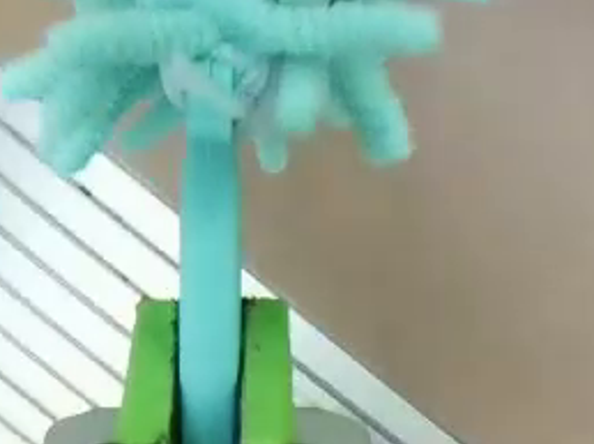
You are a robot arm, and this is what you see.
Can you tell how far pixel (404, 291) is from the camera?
Around 383 millimetres.
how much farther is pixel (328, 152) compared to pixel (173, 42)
by 261 millimetres
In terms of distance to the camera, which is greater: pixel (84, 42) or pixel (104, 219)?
The farther one is pixel (104, 219).
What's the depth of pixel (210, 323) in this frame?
124 millimetres, roughly.
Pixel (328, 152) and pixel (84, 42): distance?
262 millimetres
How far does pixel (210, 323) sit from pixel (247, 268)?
About 259 millimetres apart.
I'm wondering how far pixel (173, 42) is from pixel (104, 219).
Somewhere around 438 millimetres.
